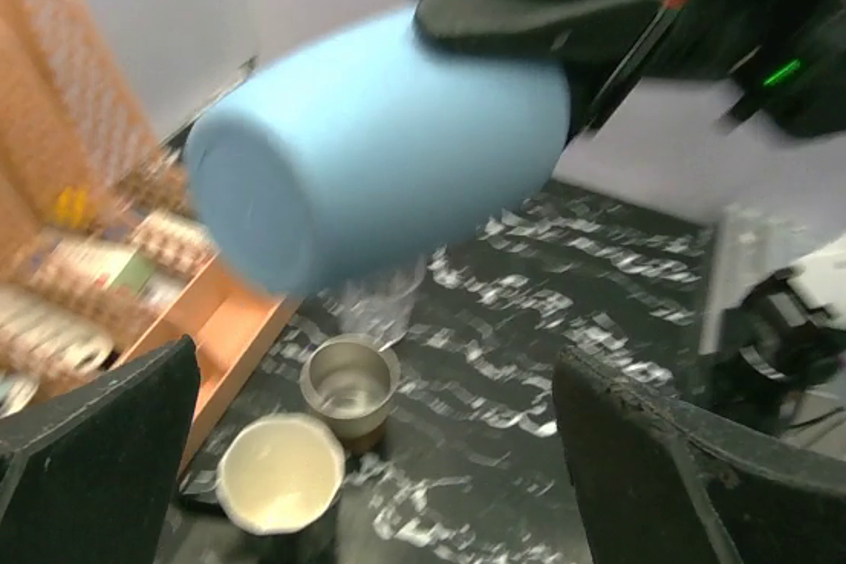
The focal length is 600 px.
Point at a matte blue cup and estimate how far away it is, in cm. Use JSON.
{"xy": [364, 155], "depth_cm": 14.2}
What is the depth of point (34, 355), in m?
0.503
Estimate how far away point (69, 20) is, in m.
0.551
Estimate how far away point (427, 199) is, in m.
0.155
